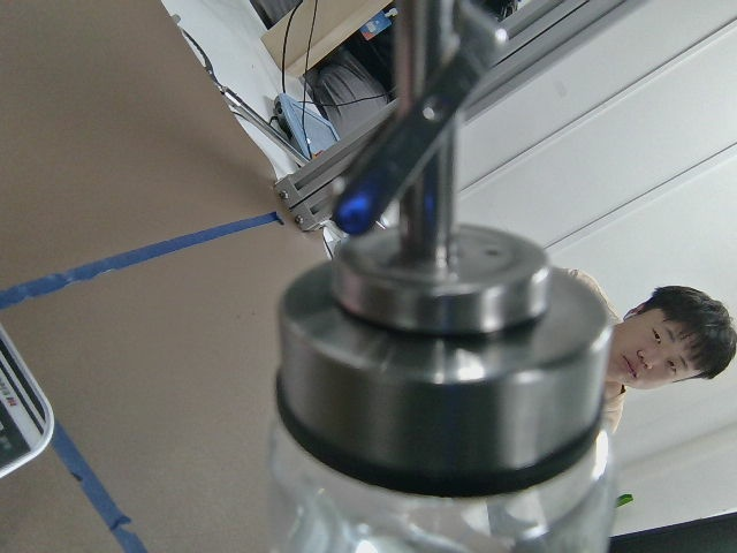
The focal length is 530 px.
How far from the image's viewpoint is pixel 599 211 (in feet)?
7.56

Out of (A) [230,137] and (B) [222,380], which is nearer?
(B) [222,380]

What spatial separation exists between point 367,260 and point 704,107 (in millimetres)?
2420

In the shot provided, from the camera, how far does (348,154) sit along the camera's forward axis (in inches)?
22.47

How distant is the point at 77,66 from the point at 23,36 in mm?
42

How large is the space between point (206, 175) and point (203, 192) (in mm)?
27

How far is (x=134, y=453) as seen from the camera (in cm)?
29.4

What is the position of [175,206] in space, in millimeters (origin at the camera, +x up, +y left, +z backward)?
(56, 161, -442)

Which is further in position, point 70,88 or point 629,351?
point 629,351

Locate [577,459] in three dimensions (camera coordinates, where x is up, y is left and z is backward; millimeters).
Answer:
(-70, -79, -203)

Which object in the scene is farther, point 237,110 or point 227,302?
point 237,110

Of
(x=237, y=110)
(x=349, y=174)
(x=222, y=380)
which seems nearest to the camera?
(x=349, y=174)

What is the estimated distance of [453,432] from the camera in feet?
0.54

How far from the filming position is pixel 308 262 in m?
0.59

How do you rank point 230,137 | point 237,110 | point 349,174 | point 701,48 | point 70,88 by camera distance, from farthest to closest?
point 701,48 > point 237,110 > point 230,137 > point 70,88 > point 349,174

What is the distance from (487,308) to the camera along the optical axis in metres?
0.18

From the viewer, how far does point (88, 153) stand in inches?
15.23

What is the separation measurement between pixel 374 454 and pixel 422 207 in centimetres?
8.2

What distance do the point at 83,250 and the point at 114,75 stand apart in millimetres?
209

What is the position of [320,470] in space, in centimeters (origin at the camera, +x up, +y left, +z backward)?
(-7.2, 1.8, -19.6)

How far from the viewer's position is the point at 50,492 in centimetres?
24.7

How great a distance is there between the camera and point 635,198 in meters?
2.25

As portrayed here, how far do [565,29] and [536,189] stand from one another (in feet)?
6.37
